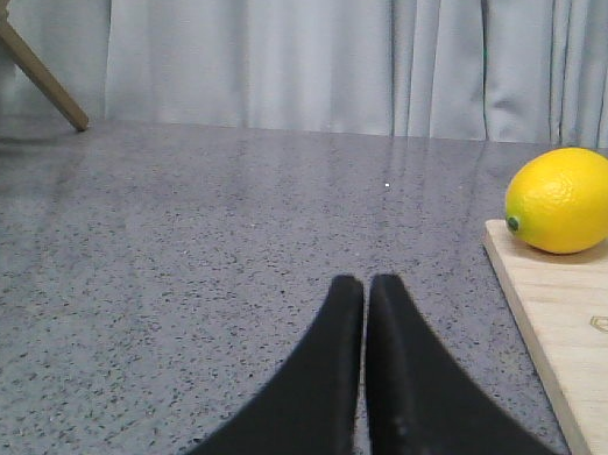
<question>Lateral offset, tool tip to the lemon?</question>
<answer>right: 4.9 in</answer>
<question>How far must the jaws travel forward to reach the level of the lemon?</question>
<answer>8.6 in</answer>
